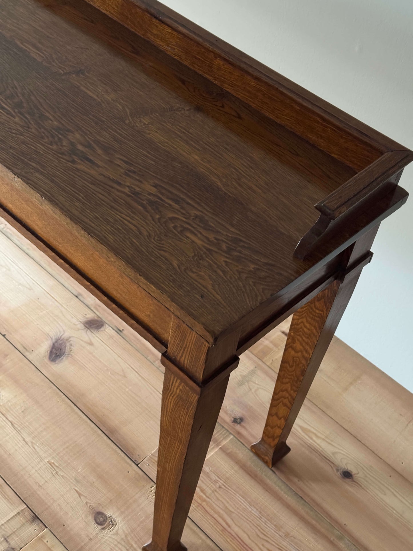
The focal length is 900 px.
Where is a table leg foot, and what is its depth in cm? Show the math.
Pixel: (270, 452)
Edges: (252, 451), (288, 452)
Size in pixels = √((288 - 252)² + (452 - 451)²) = 36 px
True size ≈ 8.5 cm
Depth = focal length · true size / size in pixels = 900 · 8.5 / 36 = 212.5 cm
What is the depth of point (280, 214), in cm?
157.6
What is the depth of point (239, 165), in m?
1.65
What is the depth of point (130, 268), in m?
1.43
